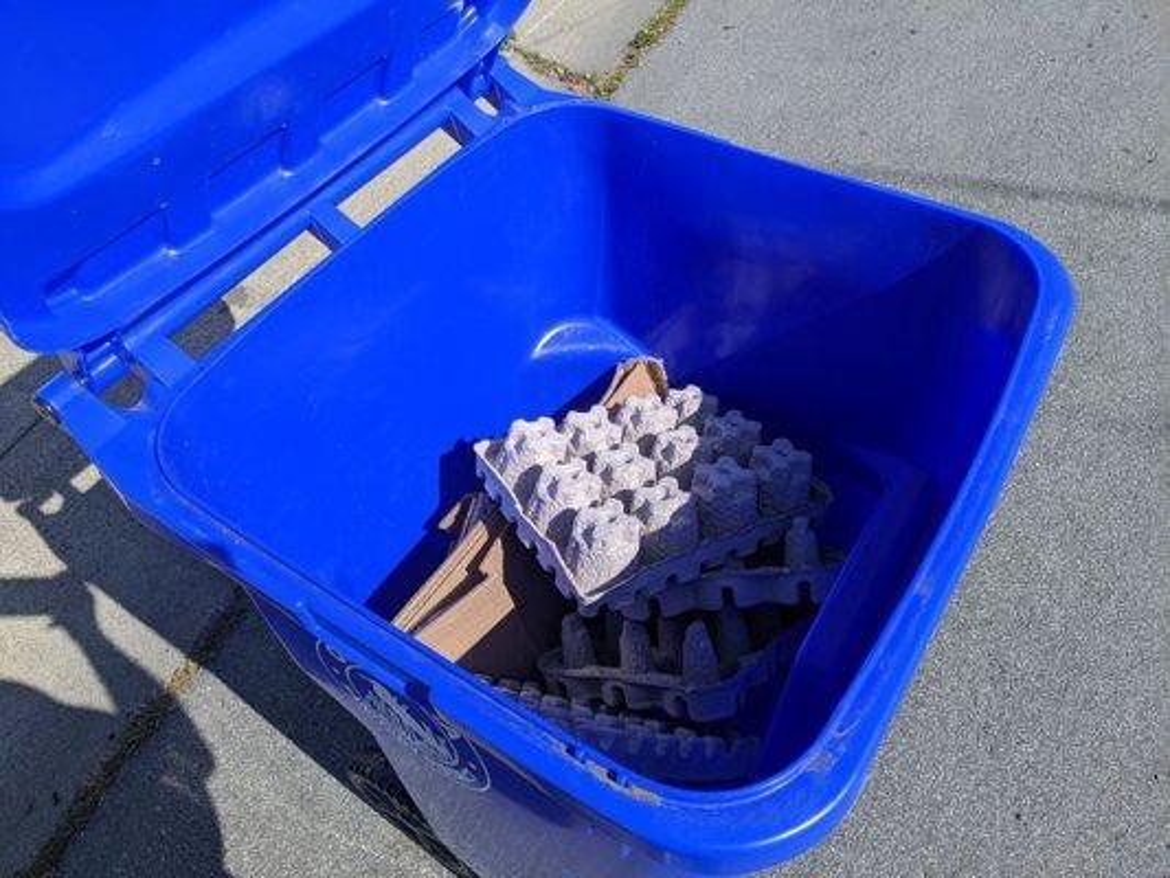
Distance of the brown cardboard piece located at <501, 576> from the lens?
150 cm
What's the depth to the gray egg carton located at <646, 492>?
147 cm
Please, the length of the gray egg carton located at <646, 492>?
28 cm
